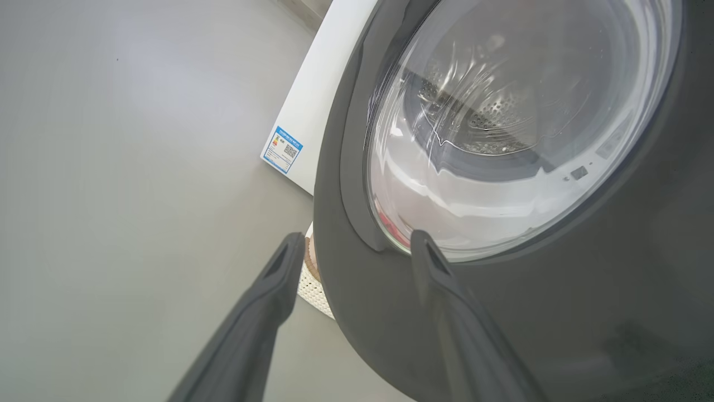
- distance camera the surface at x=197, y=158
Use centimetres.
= 61.2
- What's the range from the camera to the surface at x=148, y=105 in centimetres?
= 60.0
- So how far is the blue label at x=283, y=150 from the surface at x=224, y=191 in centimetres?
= 16.7
